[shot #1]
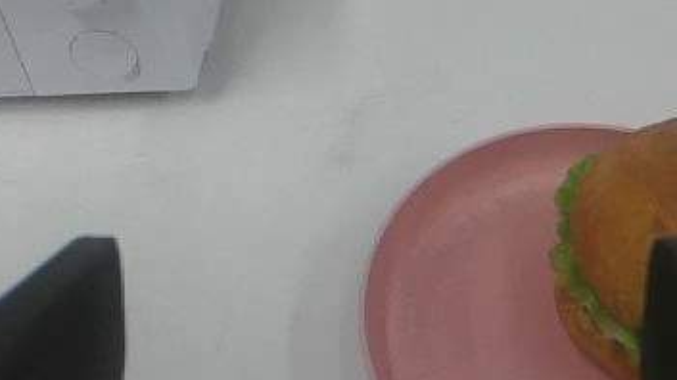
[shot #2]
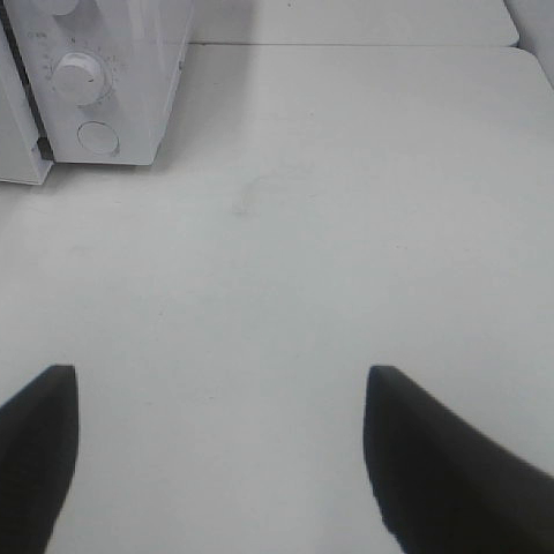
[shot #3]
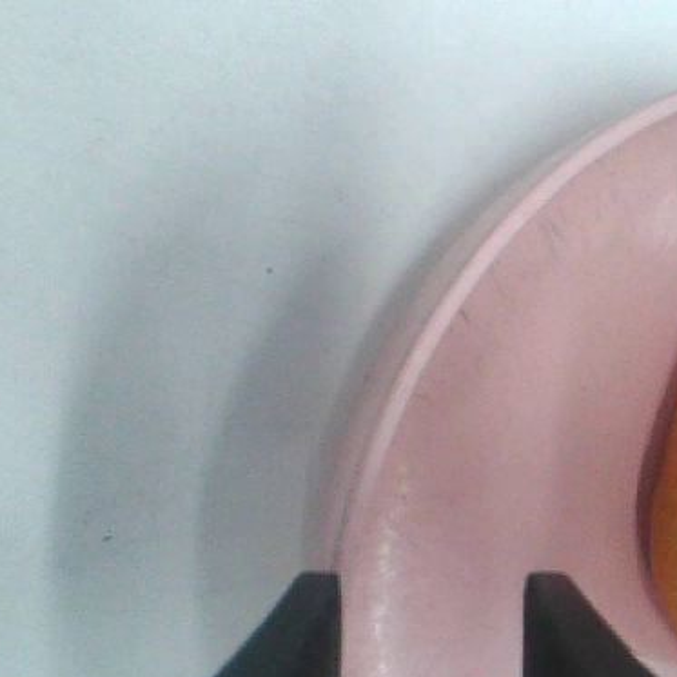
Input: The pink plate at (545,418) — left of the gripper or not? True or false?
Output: False.
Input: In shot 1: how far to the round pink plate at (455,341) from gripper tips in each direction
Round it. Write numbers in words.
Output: Four centimetres to the right, then twenty centimetres down, then twenty-five centimetres forward.
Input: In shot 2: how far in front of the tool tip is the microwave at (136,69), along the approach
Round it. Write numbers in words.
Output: Thirty-eight centimetres.
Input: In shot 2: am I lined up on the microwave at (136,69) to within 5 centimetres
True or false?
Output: False.
